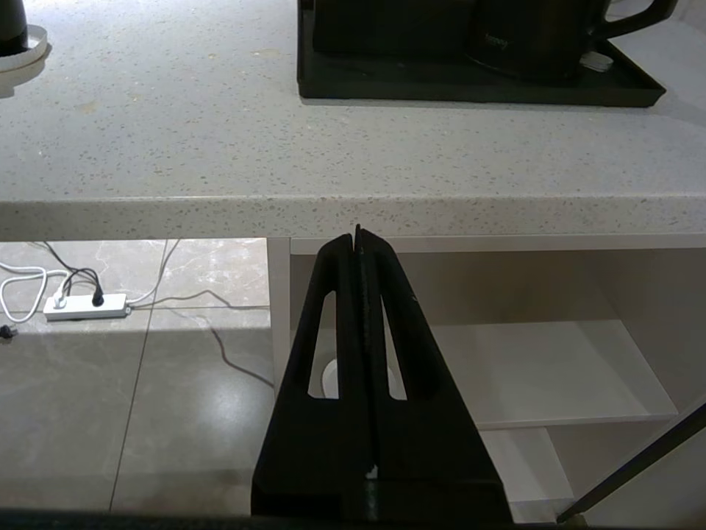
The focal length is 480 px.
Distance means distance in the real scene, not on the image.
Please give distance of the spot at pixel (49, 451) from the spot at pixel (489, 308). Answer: They're about 95.6 centimeters apart.
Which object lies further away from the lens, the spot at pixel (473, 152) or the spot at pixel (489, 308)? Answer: The spot at pixel (489, 308) is the farther one.
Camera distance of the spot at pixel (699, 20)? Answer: Estimated at 64.0 centimeters.
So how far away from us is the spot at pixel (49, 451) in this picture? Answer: The depth is 97.0 centimeters.
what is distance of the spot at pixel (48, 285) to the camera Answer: I'd say 125.7 centimeters.
